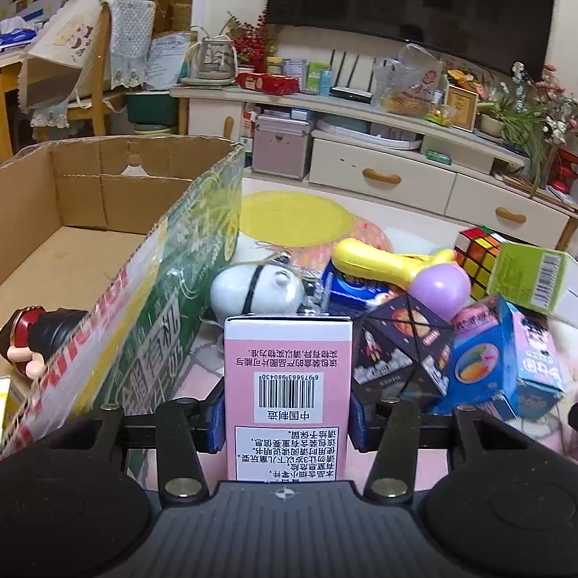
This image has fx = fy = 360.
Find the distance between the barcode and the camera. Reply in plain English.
Roughly 11.5 centimetres from the viewpoint.
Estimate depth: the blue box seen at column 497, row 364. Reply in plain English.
That's 16.8 centimetres.
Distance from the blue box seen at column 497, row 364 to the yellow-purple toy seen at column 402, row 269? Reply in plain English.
The distance is about 9.4 centimetres.
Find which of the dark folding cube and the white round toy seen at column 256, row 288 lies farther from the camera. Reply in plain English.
The white round toy, I'd say.
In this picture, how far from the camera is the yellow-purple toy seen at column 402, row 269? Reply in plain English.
23.5 centimetres.
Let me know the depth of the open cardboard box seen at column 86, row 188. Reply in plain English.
I'd estimate 29.0 centimetres.
